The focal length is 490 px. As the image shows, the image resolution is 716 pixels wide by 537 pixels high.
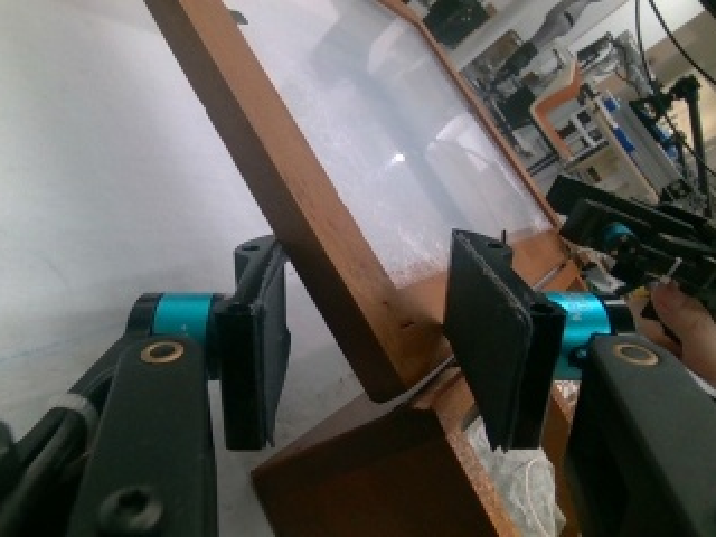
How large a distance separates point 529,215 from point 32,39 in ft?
0.788

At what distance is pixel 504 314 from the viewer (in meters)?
0.075

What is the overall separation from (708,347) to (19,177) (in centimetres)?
29.7

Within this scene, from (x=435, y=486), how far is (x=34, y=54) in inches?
5.63

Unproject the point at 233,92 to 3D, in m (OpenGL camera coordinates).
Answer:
(-0.022, 0.032, -0.086)

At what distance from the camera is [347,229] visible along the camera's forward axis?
0.094 metres

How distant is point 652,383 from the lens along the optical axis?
0.058 meters

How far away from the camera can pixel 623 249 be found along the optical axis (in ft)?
0.868

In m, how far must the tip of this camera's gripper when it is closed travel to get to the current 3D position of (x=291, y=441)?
0.045

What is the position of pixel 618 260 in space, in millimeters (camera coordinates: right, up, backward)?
(135, 4, -261)

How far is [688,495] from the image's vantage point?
4.5 cm

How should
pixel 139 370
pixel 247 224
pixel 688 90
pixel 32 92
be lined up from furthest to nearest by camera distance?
pixel 688 90, pixel 247 224, pixel 32 92, pixel 139 370

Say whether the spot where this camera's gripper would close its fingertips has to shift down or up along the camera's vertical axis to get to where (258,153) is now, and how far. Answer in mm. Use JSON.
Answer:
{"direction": "up", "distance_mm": 27}

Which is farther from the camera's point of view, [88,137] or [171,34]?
[88,137]

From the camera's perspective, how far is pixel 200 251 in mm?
133

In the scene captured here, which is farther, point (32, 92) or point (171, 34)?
point (32, 92)

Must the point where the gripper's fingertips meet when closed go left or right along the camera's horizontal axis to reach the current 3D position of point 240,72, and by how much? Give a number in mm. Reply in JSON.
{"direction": "left", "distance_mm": 25}

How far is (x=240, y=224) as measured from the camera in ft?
0.499

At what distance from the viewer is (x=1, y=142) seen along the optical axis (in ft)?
0.338

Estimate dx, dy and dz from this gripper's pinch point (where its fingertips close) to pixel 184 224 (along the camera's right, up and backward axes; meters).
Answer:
(-0.051, 0.018, -0.020)

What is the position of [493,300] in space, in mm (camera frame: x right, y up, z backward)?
(22, -5, -80)

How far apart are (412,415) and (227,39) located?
80 mm

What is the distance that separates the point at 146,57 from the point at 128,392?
0.143 metres

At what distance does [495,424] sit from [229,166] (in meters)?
0.123

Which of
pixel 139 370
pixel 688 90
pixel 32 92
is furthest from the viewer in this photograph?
pixel 688 90

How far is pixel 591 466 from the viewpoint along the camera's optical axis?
6.4 cm
